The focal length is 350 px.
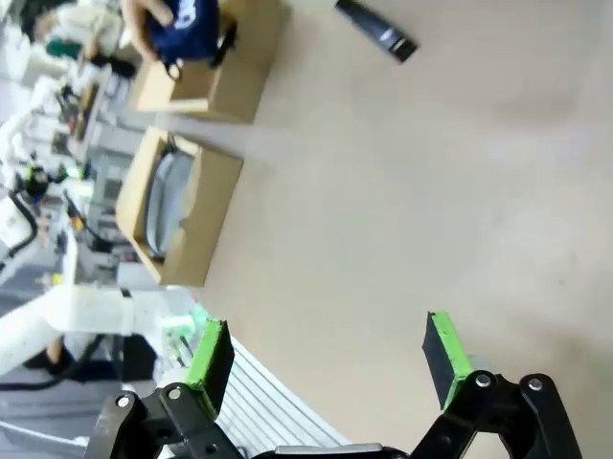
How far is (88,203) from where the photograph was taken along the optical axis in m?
1.915

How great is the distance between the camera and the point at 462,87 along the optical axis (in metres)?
0.318

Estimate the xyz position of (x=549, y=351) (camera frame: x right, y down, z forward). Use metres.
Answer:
(0.209, 0.100, 0.239)

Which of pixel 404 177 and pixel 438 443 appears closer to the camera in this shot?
pixel 438 443

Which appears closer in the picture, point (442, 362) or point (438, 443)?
point (438, 443)

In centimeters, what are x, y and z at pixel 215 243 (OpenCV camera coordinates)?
(-15.6, 1.3, 58.7)

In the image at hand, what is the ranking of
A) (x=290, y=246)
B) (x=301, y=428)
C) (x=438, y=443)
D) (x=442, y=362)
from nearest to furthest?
1. (x=438, y=443)
2. (x=442, y=362)
3. (x=290, y=246)
4. (x=301, y=428)

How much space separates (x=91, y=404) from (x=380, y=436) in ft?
11.777

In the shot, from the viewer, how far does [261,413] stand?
0.671 meters

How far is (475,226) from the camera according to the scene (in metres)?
0.302

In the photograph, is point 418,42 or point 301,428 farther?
point 301,428

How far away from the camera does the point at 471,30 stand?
12.17 inches

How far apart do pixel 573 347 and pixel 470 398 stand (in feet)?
0.755

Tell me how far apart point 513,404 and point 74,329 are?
82.2cm

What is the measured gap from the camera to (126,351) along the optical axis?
194.6 centimetres

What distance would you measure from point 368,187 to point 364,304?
0.131 m

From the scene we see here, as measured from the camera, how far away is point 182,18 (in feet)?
1.206

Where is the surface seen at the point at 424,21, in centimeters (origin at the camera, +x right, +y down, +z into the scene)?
(14.3, -25.9, 35.1)

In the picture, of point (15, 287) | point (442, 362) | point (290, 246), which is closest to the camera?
point (442, 362)

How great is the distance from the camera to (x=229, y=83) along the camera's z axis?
0.505 metres

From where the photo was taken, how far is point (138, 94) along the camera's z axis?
704mm

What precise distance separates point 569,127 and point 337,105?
0.285 metres

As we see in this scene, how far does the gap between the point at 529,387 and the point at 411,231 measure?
0.895ft
